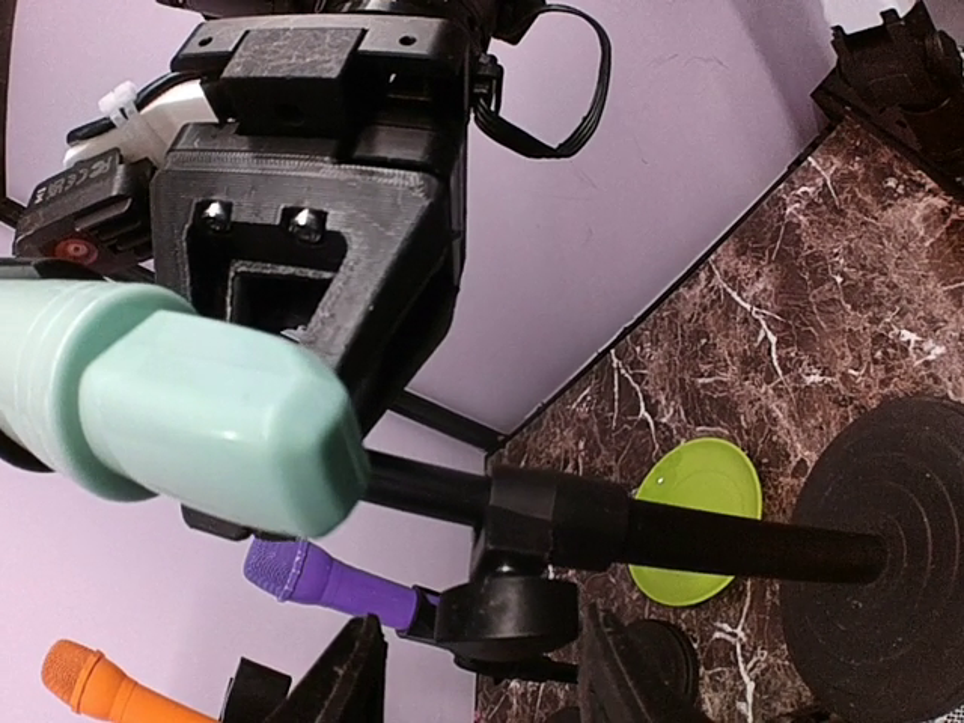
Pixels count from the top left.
Going sideways, which direction moves the gripper toward the microphone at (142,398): right or left? Answer in JSON. Answer: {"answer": "left"}
Judging by the image, which way, down or up, should the mic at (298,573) go to reach the microphone? Answer in JSON. Answer: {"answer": "up"}
In the camera view, which horizontal direction from the gripper is the mic in? Answer in JSON. Answer: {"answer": "left"}
Is the mic a place that the microphone reaches by moving closer to the camera or farther from the camera? Answer in JSON. Answer: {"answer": "farther"}
